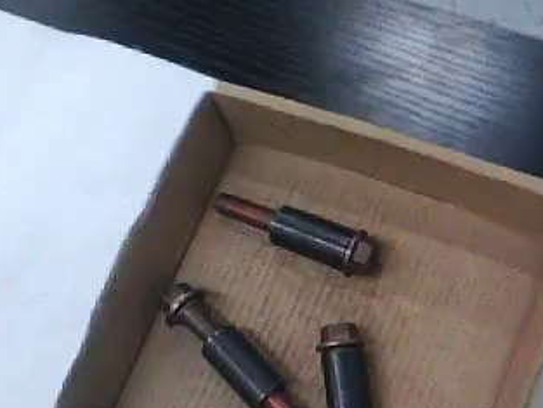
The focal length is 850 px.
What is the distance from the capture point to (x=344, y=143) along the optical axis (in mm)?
360

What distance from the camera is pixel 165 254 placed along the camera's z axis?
0.377 metres

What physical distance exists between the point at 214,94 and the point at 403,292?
11.7 centimetres

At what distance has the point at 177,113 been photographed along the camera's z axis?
1.350 ft

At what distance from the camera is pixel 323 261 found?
366mm

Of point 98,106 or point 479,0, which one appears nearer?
point 98,106

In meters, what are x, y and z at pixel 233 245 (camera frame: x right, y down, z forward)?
(-0.017, 0.019, 0.386)

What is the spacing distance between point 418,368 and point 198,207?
0.121 metres

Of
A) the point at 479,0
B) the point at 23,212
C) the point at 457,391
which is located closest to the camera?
the point at 457,391

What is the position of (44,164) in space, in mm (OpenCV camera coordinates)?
(-109, -19, 419)

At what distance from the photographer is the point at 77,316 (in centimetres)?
39.2

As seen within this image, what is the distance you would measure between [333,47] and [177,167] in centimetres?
10.2

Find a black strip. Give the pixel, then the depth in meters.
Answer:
[467,72], 0.393 meters

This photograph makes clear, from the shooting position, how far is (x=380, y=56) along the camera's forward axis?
0.407 meters

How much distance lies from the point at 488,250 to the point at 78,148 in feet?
0.654

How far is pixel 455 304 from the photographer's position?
357mm

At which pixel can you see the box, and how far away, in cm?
(526,379), 30.3 cm

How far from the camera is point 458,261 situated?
36.2 cm

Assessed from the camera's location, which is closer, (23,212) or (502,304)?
(502,304)
